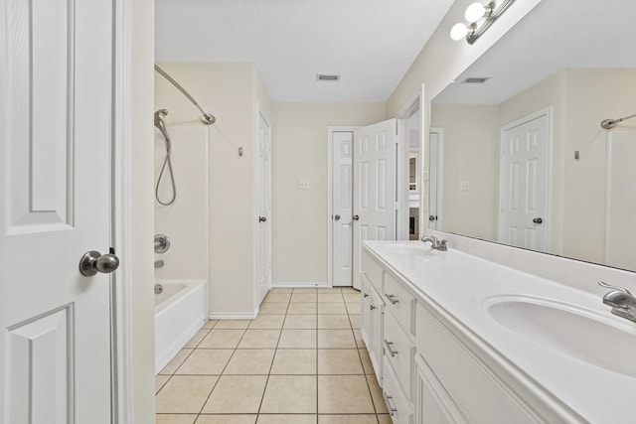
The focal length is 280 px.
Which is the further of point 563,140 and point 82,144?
point 563,140

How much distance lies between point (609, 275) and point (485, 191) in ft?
2.33

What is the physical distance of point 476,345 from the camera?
57 centimetres

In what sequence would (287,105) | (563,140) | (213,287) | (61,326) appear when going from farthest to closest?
(287,105) > (213,287) > (563,140) > (61,326)

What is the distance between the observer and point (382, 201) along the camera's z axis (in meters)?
3.12

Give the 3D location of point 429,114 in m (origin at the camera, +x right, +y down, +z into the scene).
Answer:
(0.87, -0.76, 2.14)

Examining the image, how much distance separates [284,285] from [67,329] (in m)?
3.00

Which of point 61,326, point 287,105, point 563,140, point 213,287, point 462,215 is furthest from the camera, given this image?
point 287,105

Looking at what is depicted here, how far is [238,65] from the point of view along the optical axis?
2594 mm

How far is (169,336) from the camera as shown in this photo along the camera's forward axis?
1.97 metres

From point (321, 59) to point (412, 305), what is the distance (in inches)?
91.9

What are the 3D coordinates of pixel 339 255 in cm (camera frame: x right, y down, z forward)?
(28, 57, 360)

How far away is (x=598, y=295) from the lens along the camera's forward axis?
2.73 ft

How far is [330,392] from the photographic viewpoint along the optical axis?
1.59 metres

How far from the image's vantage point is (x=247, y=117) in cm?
259

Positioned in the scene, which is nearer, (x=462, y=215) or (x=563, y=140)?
(x=563, y=140)

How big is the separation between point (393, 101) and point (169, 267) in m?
2.98

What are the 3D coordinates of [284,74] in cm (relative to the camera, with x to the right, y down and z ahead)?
(-34, -141, 284)

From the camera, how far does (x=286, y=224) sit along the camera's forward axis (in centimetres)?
359

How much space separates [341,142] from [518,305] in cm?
302

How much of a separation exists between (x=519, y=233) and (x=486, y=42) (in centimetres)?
101

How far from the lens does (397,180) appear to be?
9.77 ft

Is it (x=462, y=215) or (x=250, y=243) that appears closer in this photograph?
(x=462, y=215)
